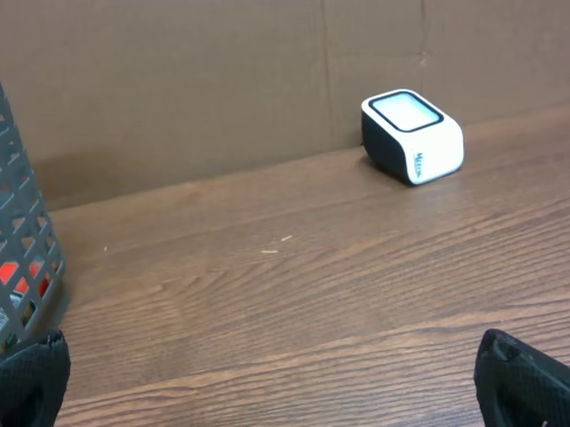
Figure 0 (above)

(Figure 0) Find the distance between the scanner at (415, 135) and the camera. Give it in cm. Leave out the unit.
48
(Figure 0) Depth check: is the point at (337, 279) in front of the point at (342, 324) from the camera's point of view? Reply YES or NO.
NO
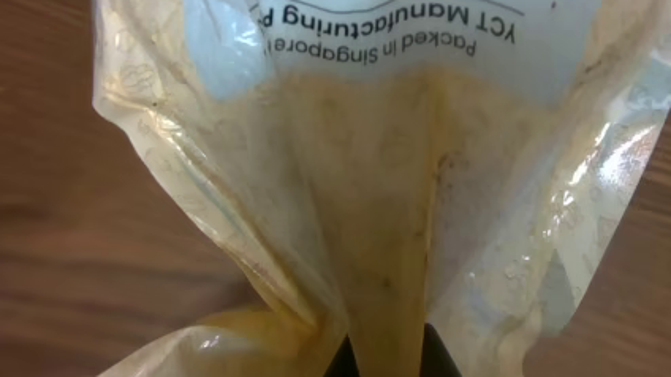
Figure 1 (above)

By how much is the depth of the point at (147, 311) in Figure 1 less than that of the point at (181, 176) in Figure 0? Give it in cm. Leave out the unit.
41
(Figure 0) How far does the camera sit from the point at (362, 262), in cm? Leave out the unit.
39
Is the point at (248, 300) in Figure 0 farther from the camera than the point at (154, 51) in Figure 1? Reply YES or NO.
YES
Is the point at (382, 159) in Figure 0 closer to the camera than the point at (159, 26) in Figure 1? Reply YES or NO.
NO
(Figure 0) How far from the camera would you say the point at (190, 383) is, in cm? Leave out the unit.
29
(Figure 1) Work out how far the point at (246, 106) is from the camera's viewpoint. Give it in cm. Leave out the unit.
21
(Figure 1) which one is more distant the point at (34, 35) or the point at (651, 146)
point at (34, 35)
